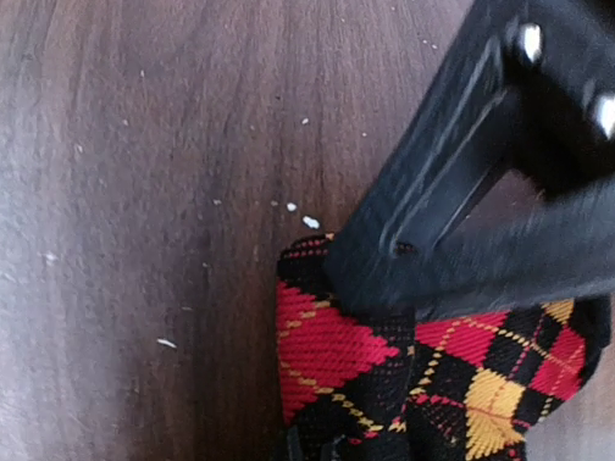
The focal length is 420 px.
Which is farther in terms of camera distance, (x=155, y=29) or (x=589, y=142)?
(x=155, y=29)

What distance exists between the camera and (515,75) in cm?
7.2

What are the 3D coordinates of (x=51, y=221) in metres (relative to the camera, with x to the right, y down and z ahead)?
(-0.060, -0.002, 0.084)

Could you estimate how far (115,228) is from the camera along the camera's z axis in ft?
0.300

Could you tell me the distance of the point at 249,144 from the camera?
11.4 centimetres

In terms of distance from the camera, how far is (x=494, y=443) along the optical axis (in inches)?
3.99

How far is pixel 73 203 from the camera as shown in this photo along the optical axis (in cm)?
8.8

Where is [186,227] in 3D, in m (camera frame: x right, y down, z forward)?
(-0.030, -0.001, 0.100)

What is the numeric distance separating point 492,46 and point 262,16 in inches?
3.34

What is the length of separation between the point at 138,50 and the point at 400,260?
9.1 cm

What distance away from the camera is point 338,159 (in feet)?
0.415

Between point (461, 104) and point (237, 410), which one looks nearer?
point (461, 104)

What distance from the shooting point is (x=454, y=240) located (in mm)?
72

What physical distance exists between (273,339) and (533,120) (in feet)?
0.267

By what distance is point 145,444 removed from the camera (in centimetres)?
8.2

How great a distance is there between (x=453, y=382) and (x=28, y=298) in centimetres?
11.7

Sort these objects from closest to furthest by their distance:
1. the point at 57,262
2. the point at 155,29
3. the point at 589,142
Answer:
the point at 589,142 < the point at 57,262 < the point at 155,29

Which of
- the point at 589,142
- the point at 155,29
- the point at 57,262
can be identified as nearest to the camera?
the point at 589,142

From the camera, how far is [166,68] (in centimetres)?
10.7

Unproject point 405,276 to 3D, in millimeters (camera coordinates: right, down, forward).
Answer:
(19, 9, 77)

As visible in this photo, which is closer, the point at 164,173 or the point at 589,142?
the point at 589,142

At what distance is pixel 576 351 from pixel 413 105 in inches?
4.90
